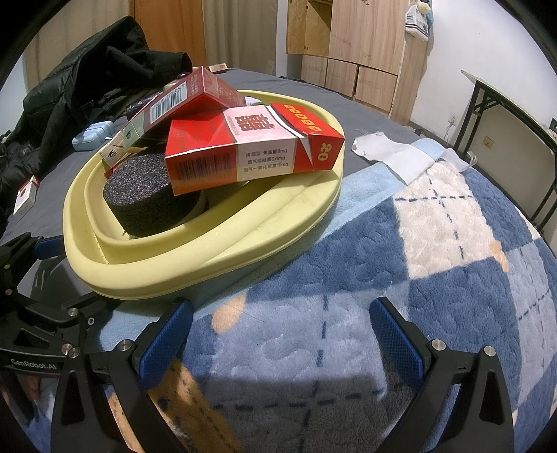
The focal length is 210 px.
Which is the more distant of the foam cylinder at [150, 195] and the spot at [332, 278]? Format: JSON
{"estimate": "spot at [332, 278]"}

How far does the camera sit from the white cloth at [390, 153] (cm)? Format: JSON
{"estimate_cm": 20.4}

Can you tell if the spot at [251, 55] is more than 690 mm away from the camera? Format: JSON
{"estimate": true}

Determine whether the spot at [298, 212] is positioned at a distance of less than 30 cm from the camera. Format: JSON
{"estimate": true}

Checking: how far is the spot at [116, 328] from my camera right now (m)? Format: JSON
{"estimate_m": 0.096}

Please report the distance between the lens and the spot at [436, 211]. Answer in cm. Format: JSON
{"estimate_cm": 14.8}

